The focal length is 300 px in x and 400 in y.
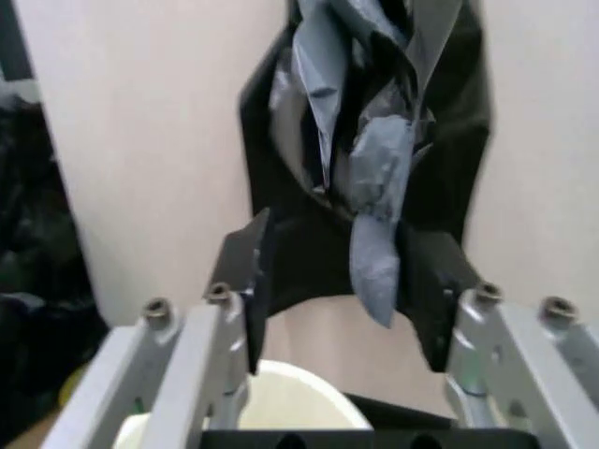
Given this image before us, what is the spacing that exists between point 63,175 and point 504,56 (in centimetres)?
79.2

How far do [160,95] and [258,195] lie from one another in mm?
241

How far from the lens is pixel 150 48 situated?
0.491m

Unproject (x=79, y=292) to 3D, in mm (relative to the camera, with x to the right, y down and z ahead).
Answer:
(-491, 111, 683)

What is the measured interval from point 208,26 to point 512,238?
0.479 m

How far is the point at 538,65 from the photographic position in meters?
0.340

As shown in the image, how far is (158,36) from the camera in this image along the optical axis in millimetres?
480

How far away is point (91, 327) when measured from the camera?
0.702m

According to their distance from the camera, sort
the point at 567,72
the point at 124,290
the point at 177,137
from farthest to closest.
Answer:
the point at 124,290
the point at 177,137
the point at 567,72

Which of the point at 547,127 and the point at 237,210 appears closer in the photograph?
the point at 547,127

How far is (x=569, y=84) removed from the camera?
0.336 m

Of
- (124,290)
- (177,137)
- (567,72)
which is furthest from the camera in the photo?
(124,290)

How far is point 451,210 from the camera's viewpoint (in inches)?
13.16

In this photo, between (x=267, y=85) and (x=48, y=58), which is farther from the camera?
(x=48, y=58)

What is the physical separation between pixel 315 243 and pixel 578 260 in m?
0.334

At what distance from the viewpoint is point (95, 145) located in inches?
23.13

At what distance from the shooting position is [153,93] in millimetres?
512

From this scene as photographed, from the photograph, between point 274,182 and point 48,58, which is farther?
point 48,58

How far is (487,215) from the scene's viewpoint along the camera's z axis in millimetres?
400

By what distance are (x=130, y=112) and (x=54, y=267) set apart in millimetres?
312

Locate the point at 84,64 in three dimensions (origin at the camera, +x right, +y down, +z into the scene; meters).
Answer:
(-0.379, -0.218, 0.541)

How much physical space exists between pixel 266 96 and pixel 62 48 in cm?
44.3

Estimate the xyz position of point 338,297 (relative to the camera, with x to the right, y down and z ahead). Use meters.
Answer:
(0.069, 0.089, 0.507)
